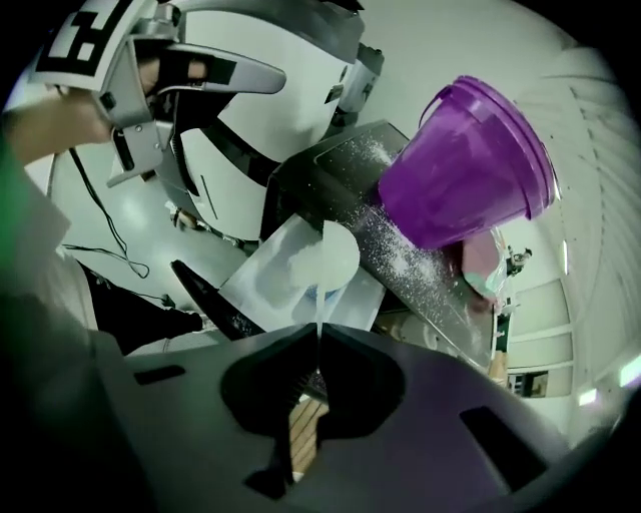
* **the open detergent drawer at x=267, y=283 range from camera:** 14.4 cm
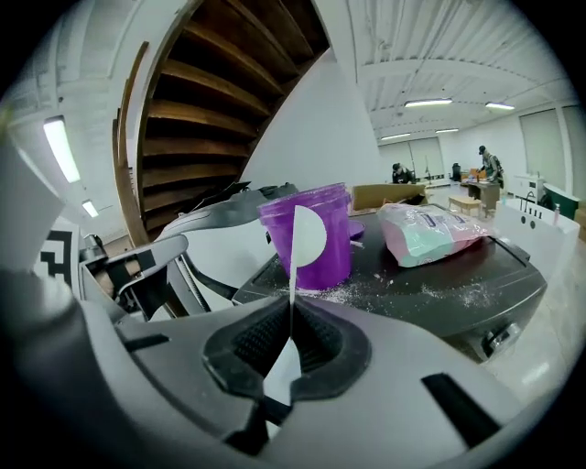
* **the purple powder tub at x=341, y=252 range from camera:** 21.7 cm
